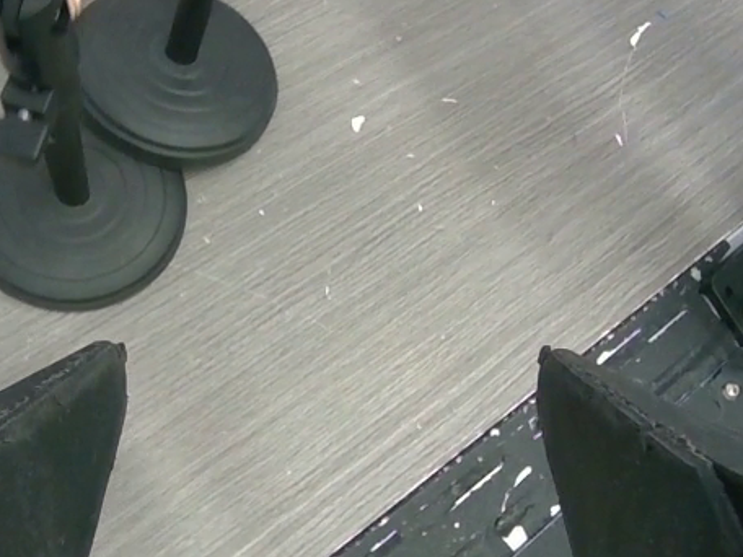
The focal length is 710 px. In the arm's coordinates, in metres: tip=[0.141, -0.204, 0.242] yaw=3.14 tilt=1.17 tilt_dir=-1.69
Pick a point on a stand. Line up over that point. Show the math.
Stand: pixel (181, 87)
Spot straight below the gripper: (210, 429)
Offset right in the picture ≈ -0.028 m
Offset up in the picture ≈ 0.169 m
Picture right, in the arm's axes = (cos(yaw), sin(yaw)) = (cos(3.14), sin(3.14)) = (-1.000, 0.002)
Picture up, in the arm's axes = (-sin(yaw), cos(yaw)) = (-0.002, -1.000)
Move = offset right × picture right + offset up × picture up = -0.028 × (-1.000, 0.002) + 0.169 × (-0.002, -1.000) = (0.028, -0.169) m
New position = tip + move = (0.141, -0.204) + (0.028, -0.169) = (0.169, -0.373) m
Distance to move = √(0.028² + (-0.169)²) = 0.171 m
Already lined up (within 0.02 m)? 0.171 ≥ 0.02, so no
